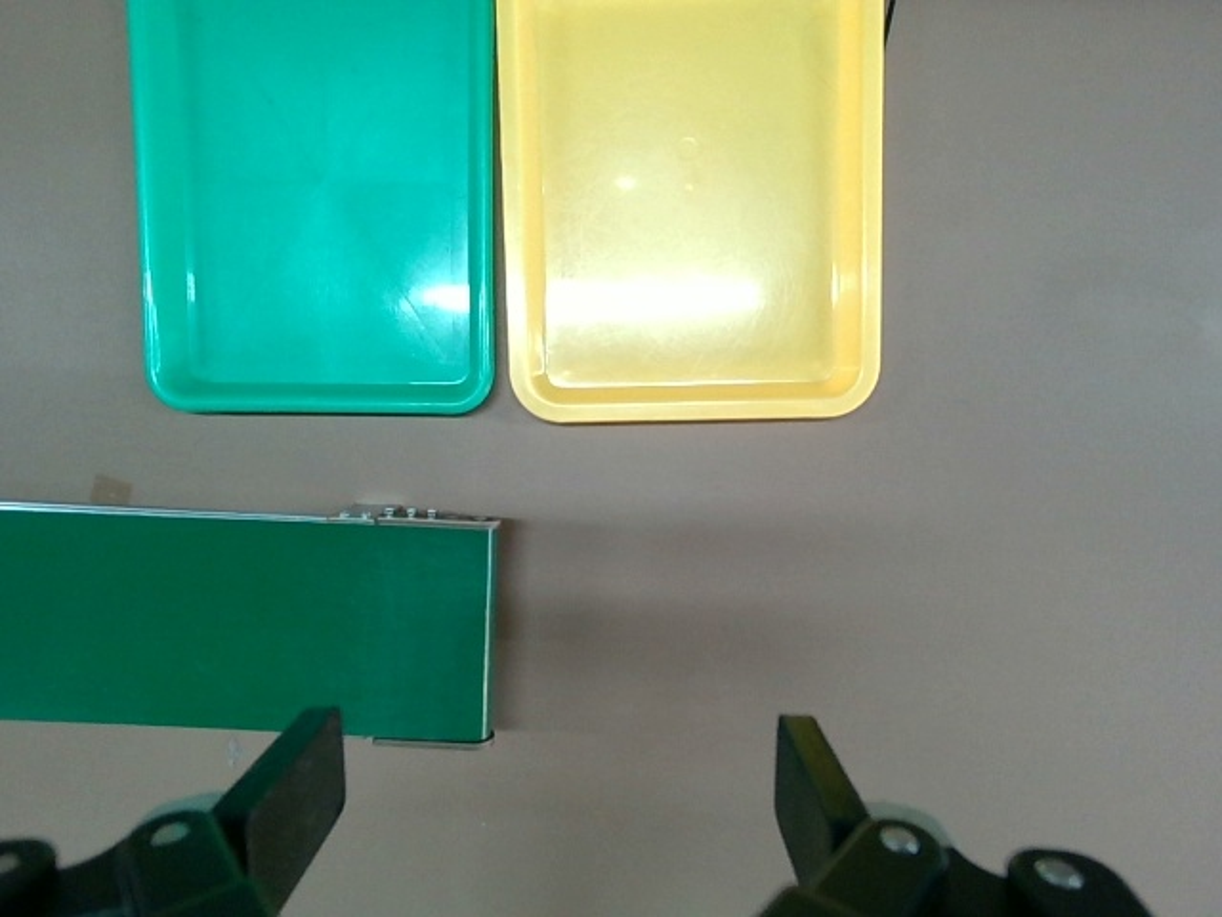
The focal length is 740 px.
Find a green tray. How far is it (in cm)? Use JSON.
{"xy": [316, 132], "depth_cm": 53.7}
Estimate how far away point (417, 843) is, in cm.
58.7
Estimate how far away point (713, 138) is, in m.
0.537
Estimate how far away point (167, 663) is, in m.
0.502
